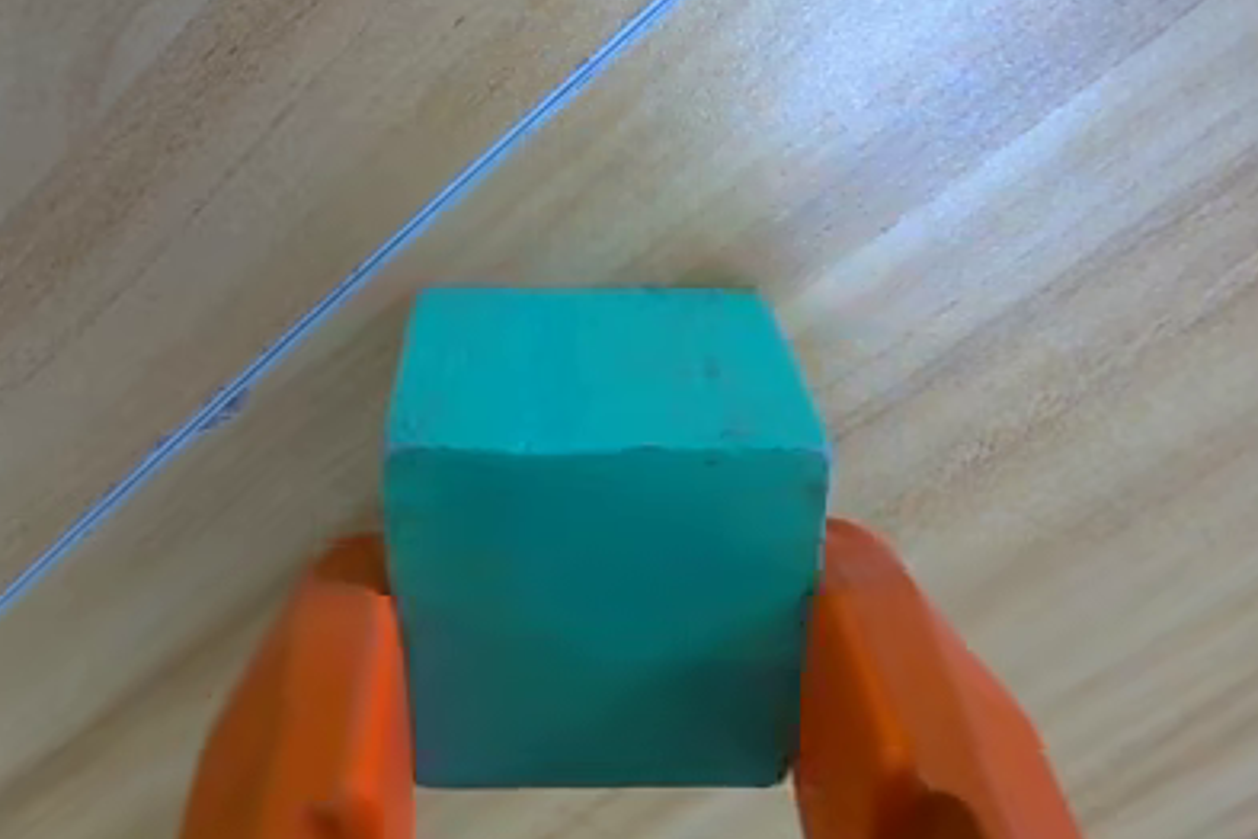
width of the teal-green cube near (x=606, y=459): 4.0 centimetres
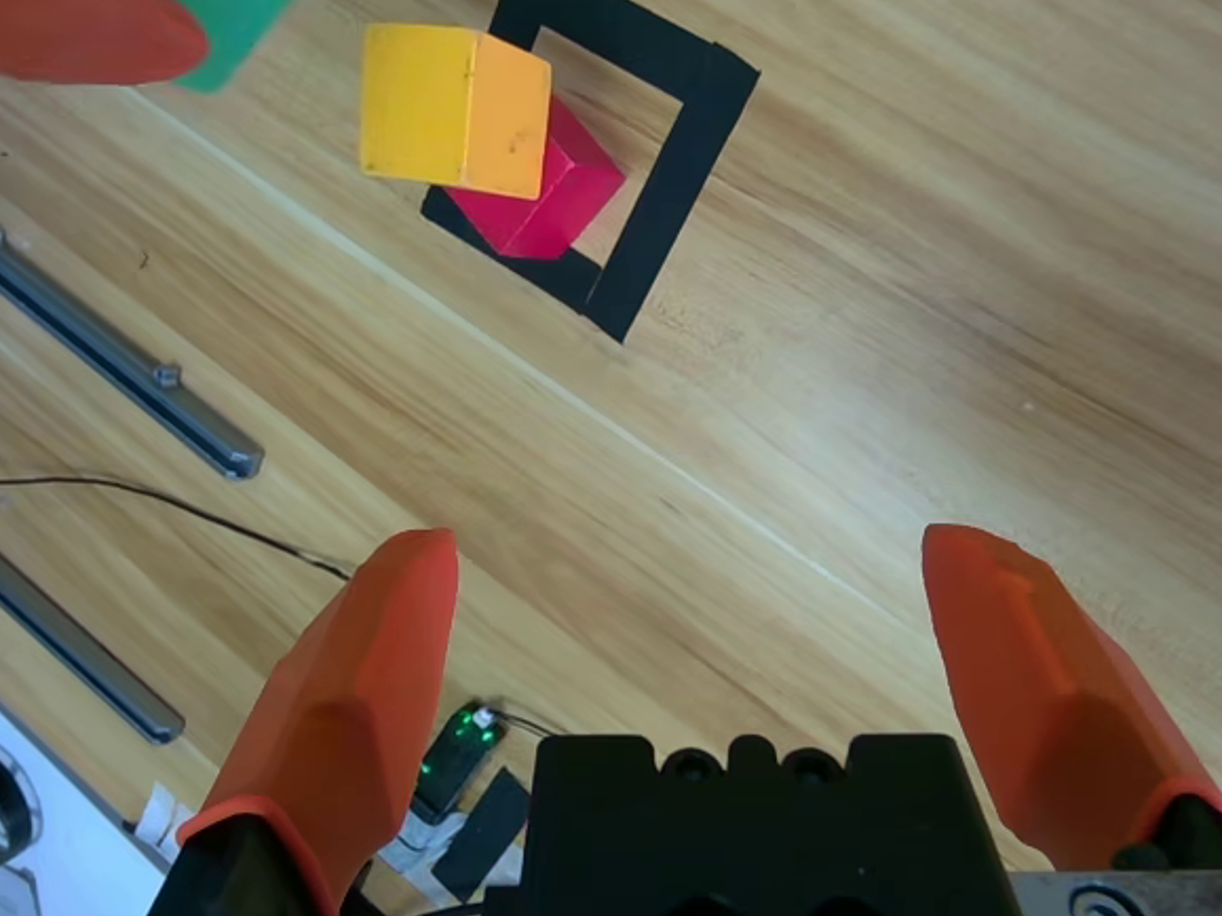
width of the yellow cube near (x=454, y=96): 5.3 centimetres
